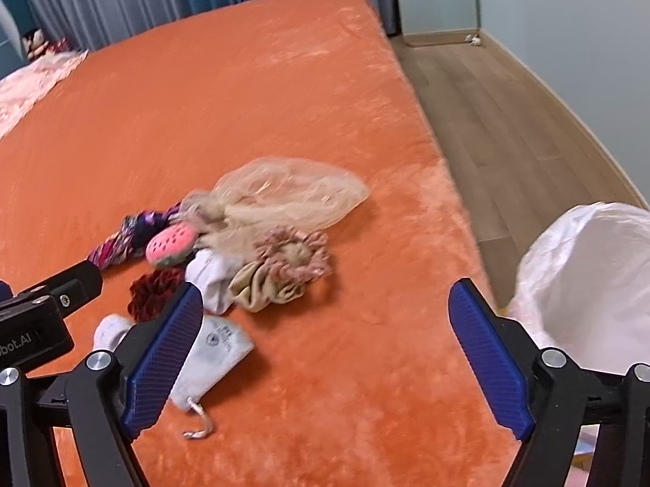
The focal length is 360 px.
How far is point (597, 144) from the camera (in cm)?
100.9
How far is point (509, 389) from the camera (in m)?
0.070
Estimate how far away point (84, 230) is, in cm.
47.4
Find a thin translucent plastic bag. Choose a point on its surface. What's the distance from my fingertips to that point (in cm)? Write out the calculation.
Where the fingertips would meet: at (328, 291), depth ≈ 12.9 cm
Thin translucent plastic bag: at (271, 191), depth ≈ 42.7 cm
Forward = object depth - fingertip depth = 42.7 - 12.9 = 29.8 cm
Right of the fingertips ≈ -6.6 cm
Down from the fingertips ≈ -3.8 cm
Straight-line distance = √(forward² + right² + down²) = √(29.8² + (-6.6)² + (-3.8)²) = 30.8 cm
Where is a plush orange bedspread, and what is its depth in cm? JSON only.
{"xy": [357, 436], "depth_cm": 23.1}
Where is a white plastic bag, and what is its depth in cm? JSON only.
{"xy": [610, 288], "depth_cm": 33.8}
